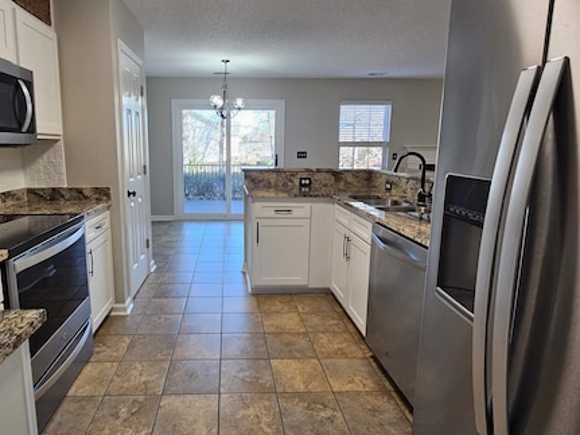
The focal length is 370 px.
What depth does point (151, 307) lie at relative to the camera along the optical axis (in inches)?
116

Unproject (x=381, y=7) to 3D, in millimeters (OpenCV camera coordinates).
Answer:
(730, -1747, 3125)

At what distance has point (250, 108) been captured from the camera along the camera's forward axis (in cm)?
628

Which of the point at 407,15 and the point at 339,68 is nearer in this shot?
the point at 407,15

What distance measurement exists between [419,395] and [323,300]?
1.88 metres

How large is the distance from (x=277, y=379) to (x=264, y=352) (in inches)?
11.2

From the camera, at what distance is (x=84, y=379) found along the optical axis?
2009 mm

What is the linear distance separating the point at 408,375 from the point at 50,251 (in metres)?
1.87

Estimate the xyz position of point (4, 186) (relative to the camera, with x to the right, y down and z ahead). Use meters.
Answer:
(-1.92, -0.21, 2.22)

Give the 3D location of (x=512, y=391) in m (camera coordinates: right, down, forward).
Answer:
(0.47, 0.38, 0.91)

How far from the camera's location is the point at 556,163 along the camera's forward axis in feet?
2.62

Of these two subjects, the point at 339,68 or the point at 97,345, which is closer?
the point at 97,345

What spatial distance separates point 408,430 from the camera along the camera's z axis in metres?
1.89

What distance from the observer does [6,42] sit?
1.77m

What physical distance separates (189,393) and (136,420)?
0.30 m

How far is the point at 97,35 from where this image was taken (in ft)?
7.77

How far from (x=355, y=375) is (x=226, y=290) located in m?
1.51

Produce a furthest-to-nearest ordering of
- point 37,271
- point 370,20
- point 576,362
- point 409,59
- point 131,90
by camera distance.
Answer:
point 409,59, point 370,20, point 131,90, point 37,271, point 576,362

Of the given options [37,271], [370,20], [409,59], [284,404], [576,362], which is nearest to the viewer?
[576,362]

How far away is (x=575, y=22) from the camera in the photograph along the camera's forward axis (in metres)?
0.77

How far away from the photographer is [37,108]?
2071 millimetres

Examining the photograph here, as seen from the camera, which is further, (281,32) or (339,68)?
(339,68)

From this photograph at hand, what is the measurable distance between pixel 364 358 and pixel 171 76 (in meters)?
5.21
